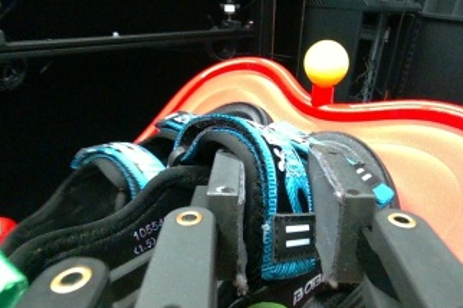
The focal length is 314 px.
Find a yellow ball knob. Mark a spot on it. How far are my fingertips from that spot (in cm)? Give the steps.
Where the fingertips would meet: pixel (270, 163), depth ≈ 11.2 cm
Yellow ball knob: pixel (327, 62), depth ≈ 22.6 cm
Forward = object depth - fingertip depth = 22.6 - 11.2 = 11.4 cm
Right of the fingertips ≈ 5.0 cm
Down from the fingertips ≈ -6.6 cm
Distance = √(forward² + right² + down²) = √(11.4² + 5.0² + (-6.6)²) = 14.1 cm
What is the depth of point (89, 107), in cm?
113.0
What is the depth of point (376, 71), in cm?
173.2
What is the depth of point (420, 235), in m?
0.064
